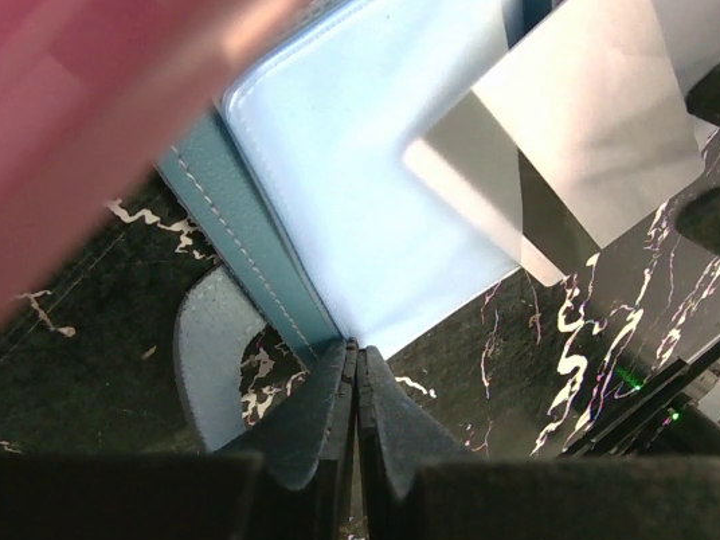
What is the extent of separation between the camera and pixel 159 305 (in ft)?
0.364

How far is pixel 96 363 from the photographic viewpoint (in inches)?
4.33

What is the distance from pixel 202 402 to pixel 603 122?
110 millimetres

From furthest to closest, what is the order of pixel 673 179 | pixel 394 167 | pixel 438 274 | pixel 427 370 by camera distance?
pixel 427 370 → pixel 673 179 → pixel 438 274 → pixel 394 167

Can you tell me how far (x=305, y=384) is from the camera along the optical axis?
4.36 inches

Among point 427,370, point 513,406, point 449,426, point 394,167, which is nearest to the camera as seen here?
point 394,167

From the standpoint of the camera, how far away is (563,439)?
0.334m

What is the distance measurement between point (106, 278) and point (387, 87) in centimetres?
5.9

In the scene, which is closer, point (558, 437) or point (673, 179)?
point (673, 179)

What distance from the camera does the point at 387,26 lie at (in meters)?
0.093

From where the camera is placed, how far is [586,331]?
256 millimetres

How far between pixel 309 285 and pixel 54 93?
6.1cm

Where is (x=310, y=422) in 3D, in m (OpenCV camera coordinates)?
(-0.008, 0.024, 0.091)

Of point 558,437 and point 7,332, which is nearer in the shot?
point 7,332

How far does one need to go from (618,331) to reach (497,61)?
8.46 inches

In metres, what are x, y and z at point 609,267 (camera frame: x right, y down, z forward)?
(0.100, -0.001, 0.232)

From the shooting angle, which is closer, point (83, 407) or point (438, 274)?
point (83, 407)

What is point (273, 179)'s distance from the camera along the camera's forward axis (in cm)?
10.0

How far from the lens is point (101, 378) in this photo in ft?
0.369

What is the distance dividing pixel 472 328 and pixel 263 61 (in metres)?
0.126

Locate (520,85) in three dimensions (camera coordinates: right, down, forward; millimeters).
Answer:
(32, -37, 116)

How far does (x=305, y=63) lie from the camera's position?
0.089 metres
